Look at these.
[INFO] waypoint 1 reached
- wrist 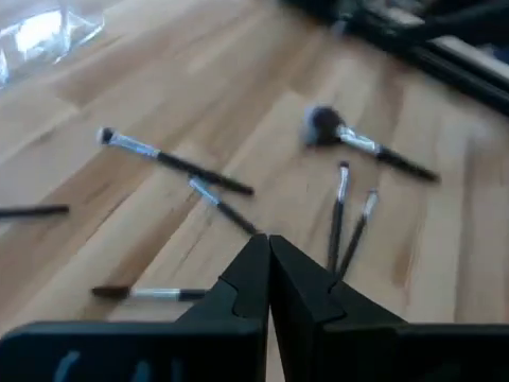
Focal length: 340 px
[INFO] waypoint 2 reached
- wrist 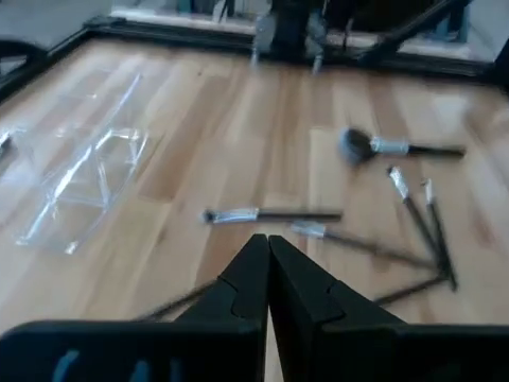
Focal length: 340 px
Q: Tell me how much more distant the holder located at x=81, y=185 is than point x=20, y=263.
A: 7.1 centimetres.
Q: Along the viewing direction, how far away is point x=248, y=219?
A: 32.4 centimetres.
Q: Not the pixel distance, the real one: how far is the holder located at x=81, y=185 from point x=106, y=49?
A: 36.0 centimetres.
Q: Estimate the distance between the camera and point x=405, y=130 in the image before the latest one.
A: 40.9 centimetres.
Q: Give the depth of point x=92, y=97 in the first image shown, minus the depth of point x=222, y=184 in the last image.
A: -6.0 centimetres.
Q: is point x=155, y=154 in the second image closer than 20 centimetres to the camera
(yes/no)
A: No.
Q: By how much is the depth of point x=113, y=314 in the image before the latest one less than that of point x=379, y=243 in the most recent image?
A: 11.2 centimetres.
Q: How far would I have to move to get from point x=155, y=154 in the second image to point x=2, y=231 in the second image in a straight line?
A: 16.4 centimetres.
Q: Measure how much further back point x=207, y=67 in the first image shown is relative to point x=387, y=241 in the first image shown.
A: 6.7 centimetres.
